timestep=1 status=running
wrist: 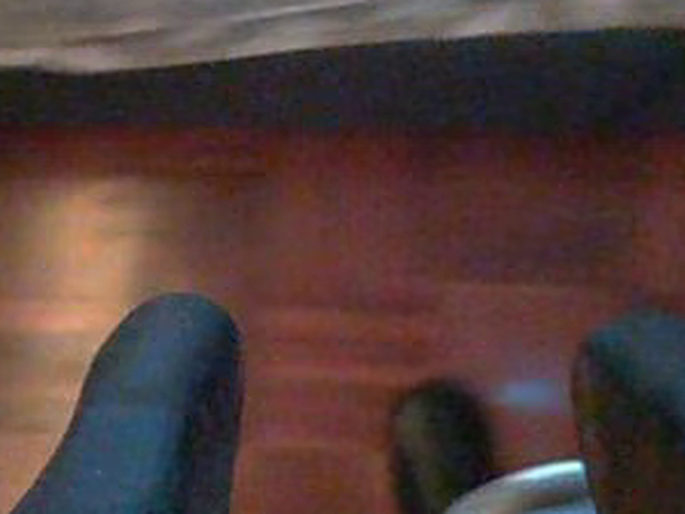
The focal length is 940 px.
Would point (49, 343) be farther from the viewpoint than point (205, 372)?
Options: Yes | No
Yes
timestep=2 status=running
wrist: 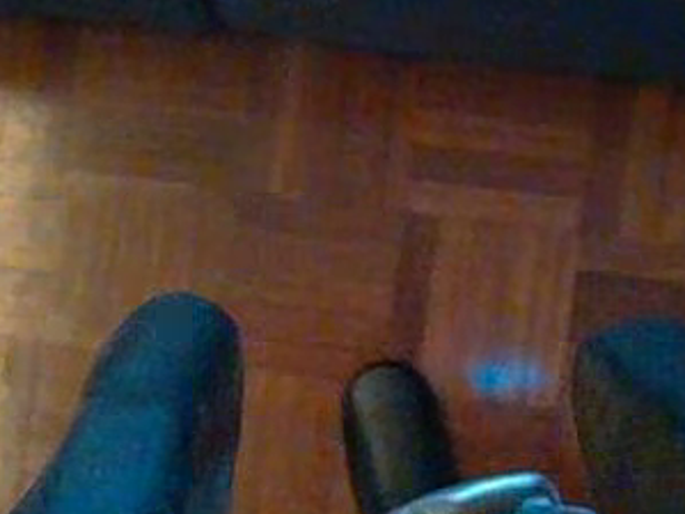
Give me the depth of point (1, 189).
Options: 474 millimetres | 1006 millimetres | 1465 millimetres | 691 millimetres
691 millimetres
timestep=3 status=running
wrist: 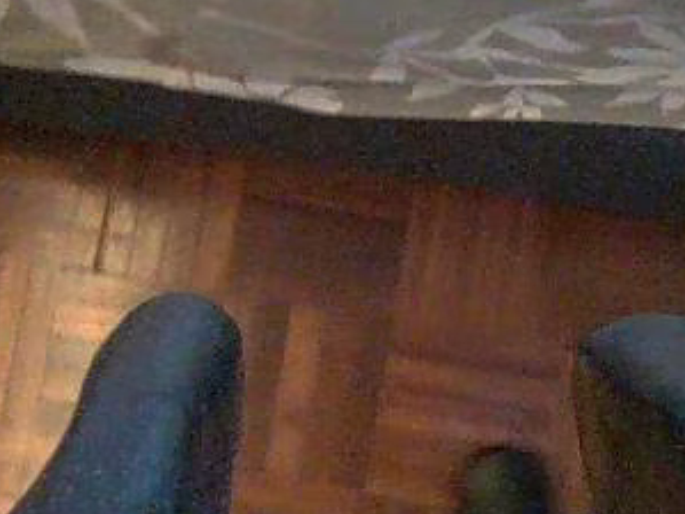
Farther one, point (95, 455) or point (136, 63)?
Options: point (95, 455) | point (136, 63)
point (136, 63)
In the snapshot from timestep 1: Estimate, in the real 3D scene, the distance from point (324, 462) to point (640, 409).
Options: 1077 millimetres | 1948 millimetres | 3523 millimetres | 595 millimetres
595 millimetres
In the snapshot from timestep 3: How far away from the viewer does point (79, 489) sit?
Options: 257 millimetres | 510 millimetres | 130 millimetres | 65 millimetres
65 millimetres
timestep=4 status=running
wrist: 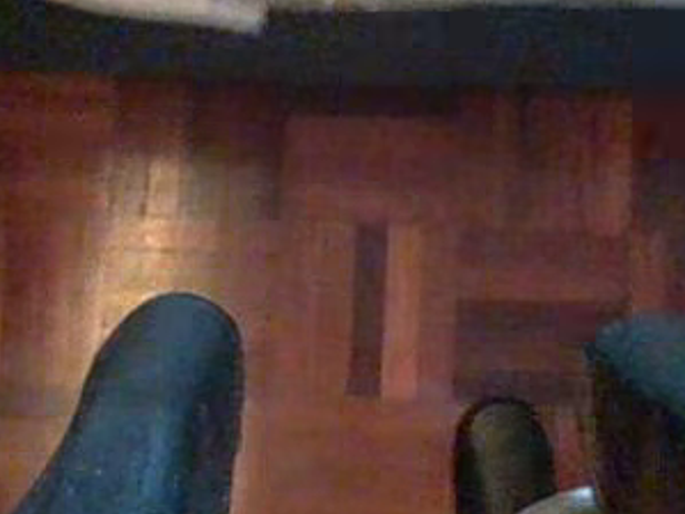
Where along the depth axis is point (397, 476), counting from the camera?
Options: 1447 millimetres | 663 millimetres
663 millimetres
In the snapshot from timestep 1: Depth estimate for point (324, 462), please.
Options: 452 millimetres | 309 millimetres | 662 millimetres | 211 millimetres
662 millimetres
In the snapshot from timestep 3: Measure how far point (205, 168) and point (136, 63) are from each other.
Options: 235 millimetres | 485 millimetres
235 millimetres
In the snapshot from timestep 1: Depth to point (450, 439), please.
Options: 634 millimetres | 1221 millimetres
634 millimetres
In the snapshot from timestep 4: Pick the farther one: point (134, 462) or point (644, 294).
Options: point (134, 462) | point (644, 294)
point (644, 294)
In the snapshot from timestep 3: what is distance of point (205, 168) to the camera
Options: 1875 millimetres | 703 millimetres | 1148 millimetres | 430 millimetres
703 millimetres
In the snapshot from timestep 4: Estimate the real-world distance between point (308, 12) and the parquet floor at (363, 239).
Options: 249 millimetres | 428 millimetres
249 millimetres
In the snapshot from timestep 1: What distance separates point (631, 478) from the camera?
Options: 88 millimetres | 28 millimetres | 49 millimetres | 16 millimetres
88 millimetres
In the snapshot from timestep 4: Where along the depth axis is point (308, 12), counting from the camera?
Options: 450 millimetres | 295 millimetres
450 millimetres
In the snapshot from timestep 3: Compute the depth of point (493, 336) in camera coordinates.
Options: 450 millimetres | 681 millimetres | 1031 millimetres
681 millimetres
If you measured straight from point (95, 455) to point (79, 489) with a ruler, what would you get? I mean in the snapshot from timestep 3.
4 millimetres
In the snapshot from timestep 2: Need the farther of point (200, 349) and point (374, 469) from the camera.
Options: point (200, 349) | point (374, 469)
point (374, 469)
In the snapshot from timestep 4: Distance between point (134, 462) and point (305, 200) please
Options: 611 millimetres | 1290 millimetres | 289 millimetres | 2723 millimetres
611 millimetres
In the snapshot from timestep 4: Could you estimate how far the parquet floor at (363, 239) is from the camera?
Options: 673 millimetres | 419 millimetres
673 millimetres
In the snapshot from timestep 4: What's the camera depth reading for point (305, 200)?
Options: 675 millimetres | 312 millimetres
675 millimetres
